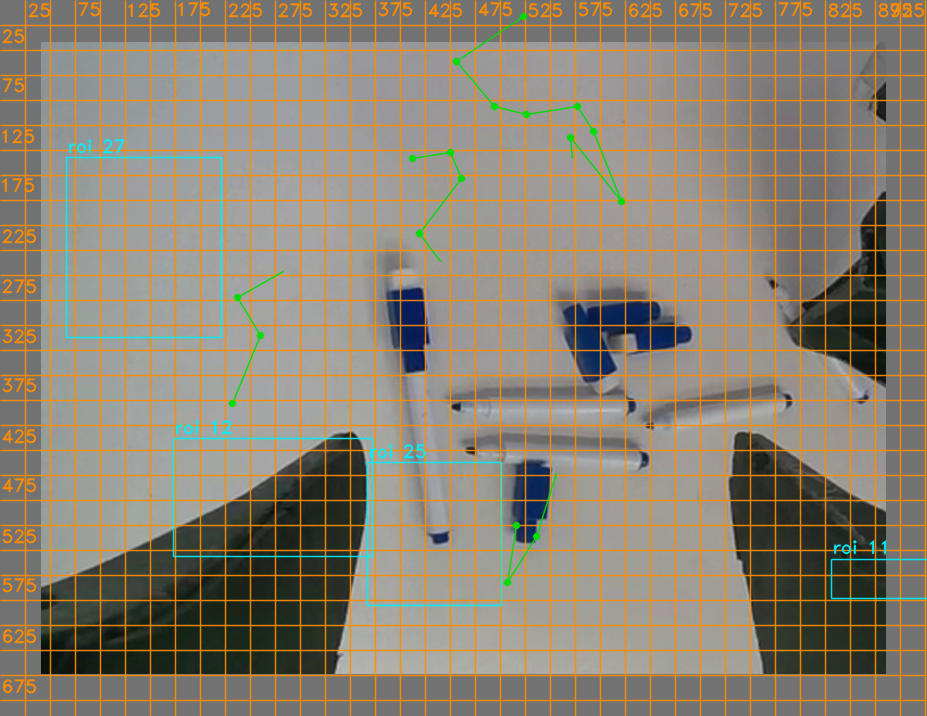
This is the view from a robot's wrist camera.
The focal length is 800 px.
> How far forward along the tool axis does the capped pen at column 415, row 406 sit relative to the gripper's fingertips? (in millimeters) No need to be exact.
108
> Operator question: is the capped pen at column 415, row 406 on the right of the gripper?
No.
